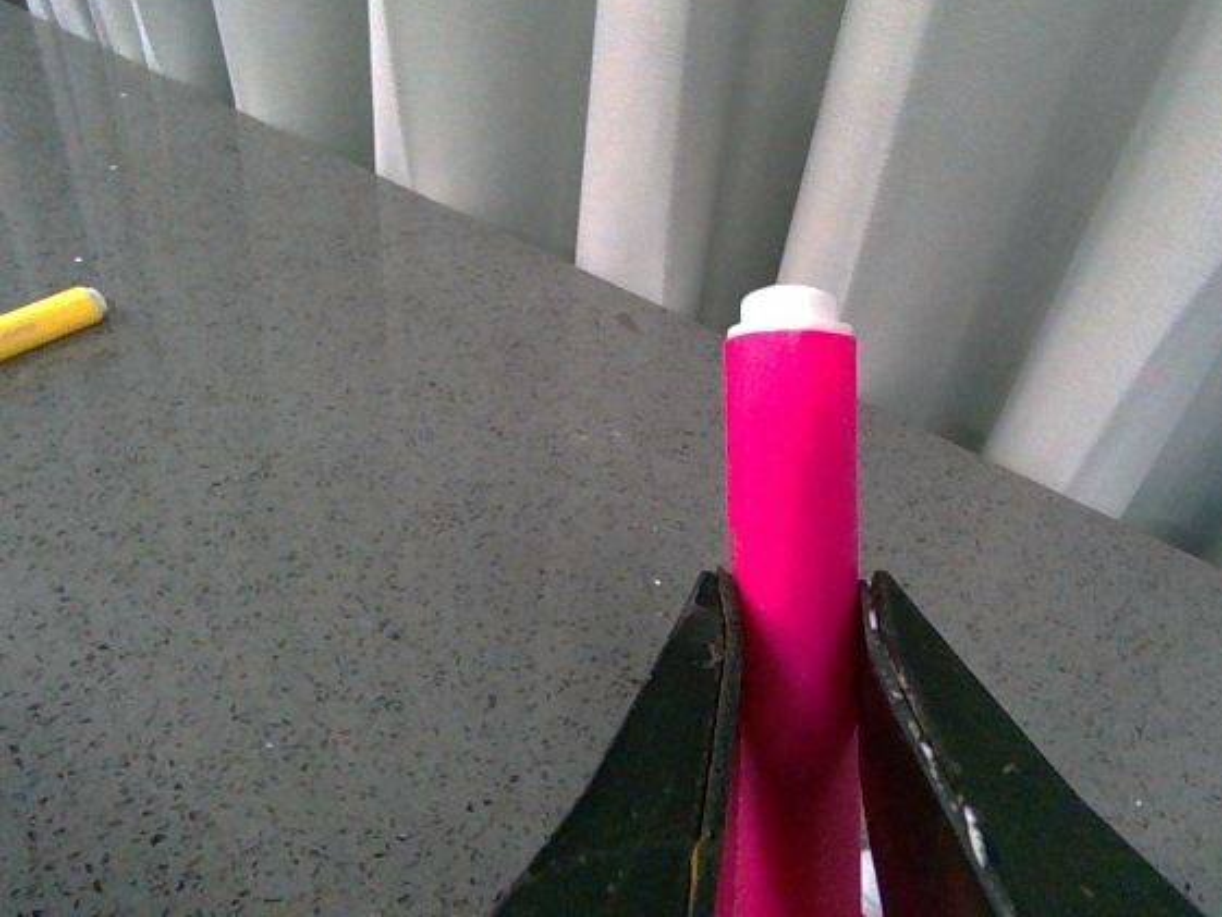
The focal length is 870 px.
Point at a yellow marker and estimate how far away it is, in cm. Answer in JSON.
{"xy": [51, 319], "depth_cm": 36.5}
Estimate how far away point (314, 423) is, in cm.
35.3
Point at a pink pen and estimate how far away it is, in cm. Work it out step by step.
Pixel: (791, 861)
Opposite edges: (741, 601), (857, 601)
Size in pixels = 857 - 741 = 116 px
Real size: about 1.2 cm
Depth = focal length * real size / size in pixels = 870 * 1.2 / 116 = 9.0 cm
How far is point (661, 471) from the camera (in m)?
0.362
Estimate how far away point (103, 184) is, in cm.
48.4
